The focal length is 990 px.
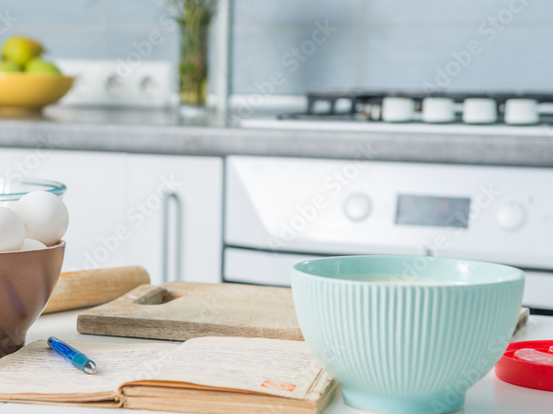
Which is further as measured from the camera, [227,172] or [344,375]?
[227,172]

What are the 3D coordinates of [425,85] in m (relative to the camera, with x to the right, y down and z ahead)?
(0.37, -0.30, 2.49)

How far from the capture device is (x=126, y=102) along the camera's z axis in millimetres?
2704

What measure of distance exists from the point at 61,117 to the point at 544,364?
1.73 metres

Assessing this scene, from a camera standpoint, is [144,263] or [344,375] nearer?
[344,375]

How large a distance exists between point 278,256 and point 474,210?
375 mm

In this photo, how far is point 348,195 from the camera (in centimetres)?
185

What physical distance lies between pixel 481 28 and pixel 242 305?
1.62m

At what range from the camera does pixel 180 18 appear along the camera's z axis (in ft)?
7.80

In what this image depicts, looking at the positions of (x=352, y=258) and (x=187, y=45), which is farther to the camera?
(x=187, y=45)

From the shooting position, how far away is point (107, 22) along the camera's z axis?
9.04 feet

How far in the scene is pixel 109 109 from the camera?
269 cm

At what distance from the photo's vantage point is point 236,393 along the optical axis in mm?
719

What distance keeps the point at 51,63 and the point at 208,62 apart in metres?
0.41

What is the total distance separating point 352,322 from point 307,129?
1223mm

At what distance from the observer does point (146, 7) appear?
2.72m

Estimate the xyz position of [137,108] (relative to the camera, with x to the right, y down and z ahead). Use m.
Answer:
(-0.38, -0.27, 2.69)

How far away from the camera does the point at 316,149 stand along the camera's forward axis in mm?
1864

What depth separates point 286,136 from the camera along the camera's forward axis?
1876mm

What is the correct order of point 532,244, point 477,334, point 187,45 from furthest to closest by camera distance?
point 187,45 → point 532,244 → point 477,334

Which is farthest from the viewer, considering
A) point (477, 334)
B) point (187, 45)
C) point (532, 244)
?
point (187, 45)

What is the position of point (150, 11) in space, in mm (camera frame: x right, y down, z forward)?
(-346, -535, 2714)

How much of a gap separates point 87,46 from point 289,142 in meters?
1.12
